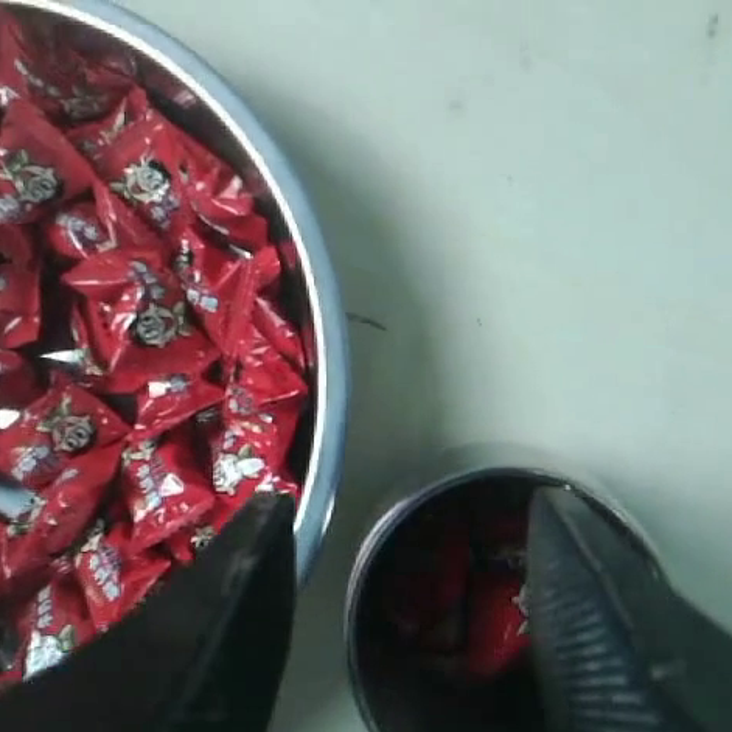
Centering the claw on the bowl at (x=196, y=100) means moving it six centimetres to the left and six centimetres up.
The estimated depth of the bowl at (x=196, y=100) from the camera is twenty-one centimetres.
